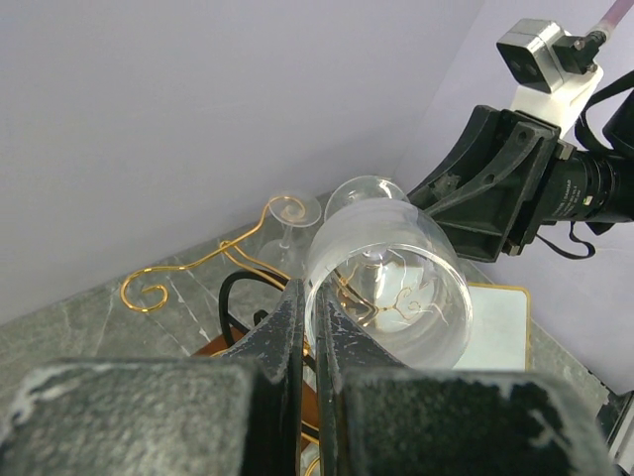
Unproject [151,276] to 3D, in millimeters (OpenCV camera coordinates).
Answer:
(-291, 63, 682)

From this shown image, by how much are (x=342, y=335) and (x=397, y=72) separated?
76.0 cm

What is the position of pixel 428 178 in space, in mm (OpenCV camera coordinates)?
(91, -51, 314)

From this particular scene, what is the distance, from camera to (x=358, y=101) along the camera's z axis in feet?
2.42

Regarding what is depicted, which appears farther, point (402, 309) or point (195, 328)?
point (195, 328)

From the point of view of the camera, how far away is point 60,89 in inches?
15.66

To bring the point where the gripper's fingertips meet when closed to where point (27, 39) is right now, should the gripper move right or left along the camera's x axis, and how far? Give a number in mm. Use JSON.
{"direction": "left", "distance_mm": 264}

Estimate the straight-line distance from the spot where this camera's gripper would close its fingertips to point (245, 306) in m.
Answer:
0.57

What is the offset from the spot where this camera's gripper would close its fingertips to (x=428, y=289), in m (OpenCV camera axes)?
(0.048, 0.002, 0.021)

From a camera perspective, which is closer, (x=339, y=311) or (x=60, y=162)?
(x=339, y=311)

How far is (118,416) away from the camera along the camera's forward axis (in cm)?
3.1

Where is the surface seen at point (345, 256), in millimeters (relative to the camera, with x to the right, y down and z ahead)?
(10, 5, 135)

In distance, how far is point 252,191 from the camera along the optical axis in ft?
2.43

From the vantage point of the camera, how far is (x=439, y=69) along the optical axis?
2.742ft

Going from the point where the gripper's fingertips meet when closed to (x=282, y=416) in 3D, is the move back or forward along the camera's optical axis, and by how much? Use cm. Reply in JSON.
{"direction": "back", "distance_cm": 9.8}

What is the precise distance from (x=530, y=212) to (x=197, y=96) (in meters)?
0.42

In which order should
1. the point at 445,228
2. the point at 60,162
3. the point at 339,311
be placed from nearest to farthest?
the point at 339,311 → the point at 445,228 → the point at 60,162

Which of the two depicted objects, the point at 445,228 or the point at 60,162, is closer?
the point at 445,228

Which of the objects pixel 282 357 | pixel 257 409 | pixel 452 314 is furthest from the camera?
pixel 452 314

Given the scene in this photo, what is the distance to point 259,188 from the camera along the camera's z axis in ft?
2.46

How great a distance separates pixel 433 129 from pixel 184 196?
602 millimetres

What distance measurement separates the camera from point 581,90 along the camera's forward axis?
25.5 centimetres

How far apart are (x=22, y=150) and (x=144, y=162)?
0.466 feet

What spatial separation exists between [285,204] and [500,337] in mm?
455

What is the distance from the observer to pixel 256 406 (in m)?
0.04

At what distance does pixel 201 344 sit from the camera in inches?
24.71

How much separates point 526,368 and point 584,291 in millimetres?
239
